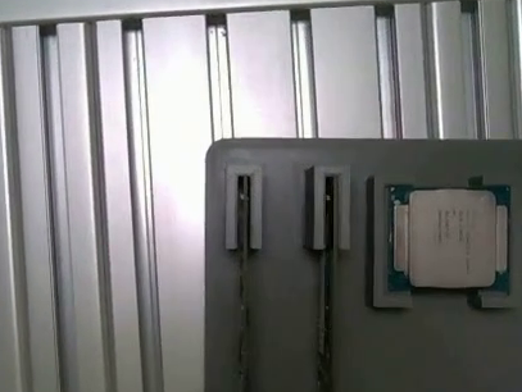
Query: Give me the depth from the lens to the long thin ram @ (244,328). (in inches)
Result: 8.7 inches
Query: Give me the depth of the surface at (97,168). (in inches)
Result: 9.3 inches
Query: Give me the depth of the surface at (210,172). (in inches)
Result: 9.2 inches
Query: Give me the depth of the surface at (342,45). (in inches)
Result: 9.7 inches
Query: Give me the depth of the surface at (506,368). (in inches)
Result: 9.2 inches
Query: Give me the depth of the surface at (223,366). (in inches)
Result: 8.8 inches
